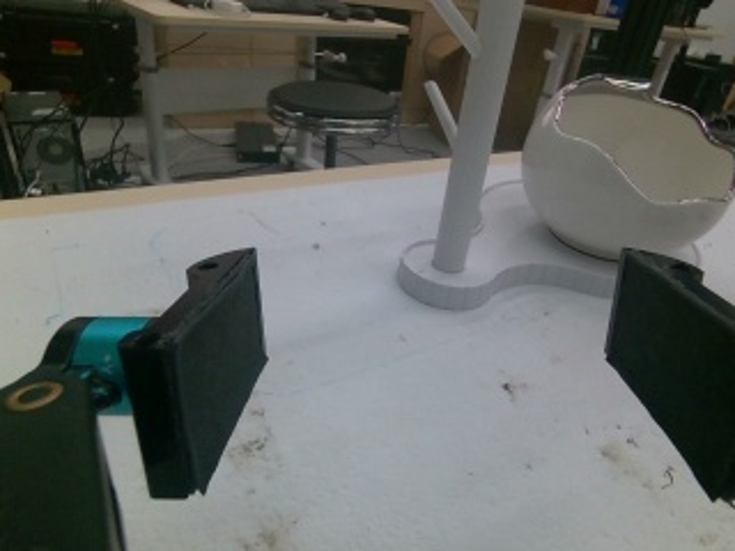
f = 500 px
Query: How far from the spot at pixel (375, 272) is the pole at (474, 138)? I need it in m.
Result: 0.100
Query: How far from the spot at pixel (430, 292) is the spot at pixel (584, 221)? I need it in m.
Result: 0.111
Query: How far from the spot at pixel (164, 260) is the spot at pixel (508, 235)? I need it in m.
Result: 0.222
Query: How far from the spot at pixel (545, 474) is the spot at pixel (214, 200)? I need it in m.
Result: 0.285
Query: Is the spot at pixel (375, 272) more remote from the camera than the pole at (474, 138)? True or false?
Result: True
